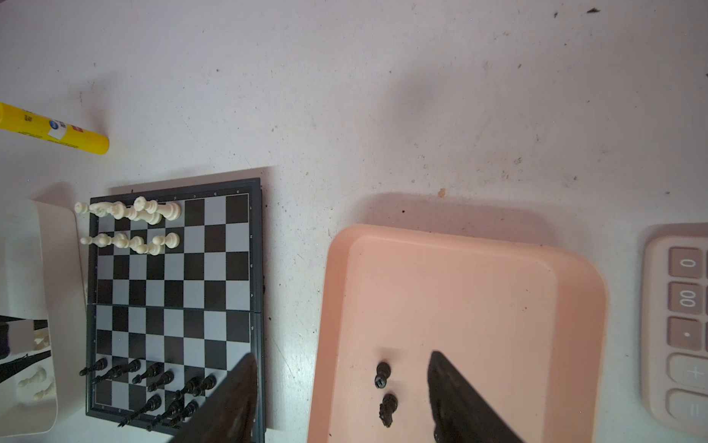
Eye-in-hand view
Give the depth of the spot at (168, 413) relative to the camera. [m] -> around 0.252 meters
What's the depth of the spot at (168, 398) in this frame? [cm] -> around 26.7 centimeters
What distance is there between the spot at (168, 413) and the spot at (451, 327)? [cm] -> around 29.2 centimeters
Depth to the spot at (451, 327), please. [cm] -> around 22.1 centimeters
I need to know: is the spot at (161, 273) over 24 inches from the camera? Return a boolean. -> false
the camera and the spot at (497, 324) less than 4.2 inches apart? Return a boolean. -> false
